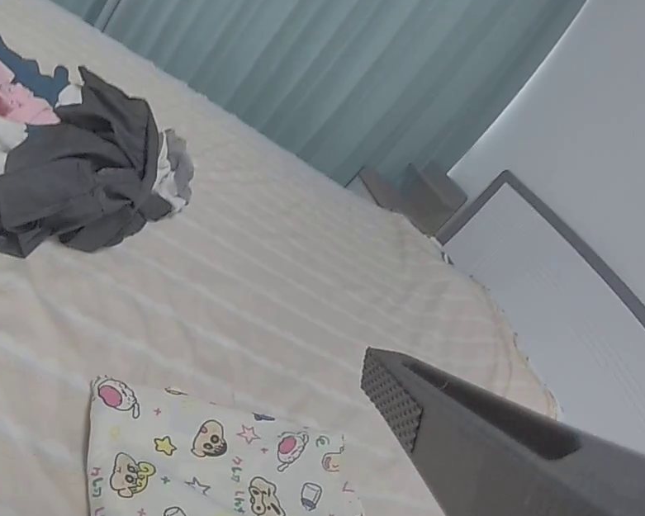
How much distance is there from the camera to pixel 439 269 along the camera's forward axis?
145.6 cm

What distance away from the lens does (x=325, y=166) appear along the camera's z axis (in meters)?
1.991

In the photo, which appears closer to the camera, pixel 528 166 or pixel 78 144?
pixel 78 144

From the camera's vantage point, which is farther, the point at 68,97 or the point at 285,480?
the point at 68,97

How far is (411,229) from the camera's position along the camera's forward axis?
5.774ft

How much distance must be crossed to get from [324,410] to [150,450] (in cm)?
32.9

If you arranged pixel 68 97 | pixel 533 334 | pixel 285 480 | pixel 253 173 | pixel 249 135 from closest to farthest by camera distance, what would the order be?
pixel 285 480 < pixel 68 97 < pixel 253 173 < pixel 249 135 < pixel 533 334

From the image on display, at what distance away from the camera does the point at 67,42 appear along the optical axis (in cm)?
87.3

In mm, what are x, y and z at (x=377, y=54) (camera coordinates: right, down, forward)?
(266, -820, 1707)

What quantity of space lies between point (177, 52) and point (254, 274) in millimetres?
1154

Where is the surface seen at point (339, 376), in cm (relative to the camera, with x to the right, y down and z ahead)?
(3.4, 20.0, 76.3)

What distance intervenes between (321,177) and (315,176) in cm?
4.6

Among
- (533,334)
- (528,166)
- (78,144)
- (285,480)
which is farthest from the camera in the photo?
(528,166)

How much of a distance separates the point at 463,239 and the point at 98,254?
1683mm

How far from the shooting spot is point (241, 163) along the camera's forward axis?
3.707ft

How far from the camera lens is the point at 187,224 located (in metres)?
0.735

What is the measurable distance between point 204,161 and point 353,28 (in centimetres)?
103.3

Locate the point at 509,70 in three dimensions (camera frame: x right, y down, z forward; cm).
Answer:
(93.0, -80.9, 193.4)

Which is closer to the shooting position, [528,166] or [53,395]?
[53,395]

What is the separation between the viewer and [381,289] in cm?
119.7

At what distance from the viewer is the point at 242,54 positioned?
155.5cm

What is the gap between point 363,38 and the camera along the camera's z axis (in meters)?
1.645

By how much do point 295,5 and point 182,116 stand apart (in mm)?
786
